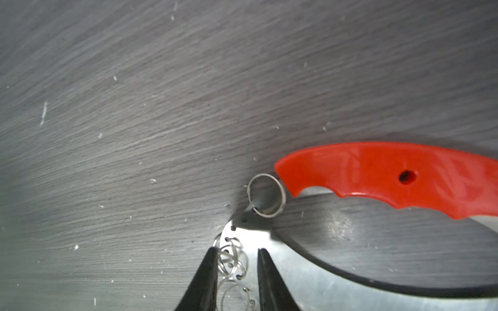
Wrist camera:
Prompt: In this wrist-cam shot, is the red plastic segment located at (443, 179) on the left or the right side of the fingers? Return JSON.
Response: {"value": "right"}

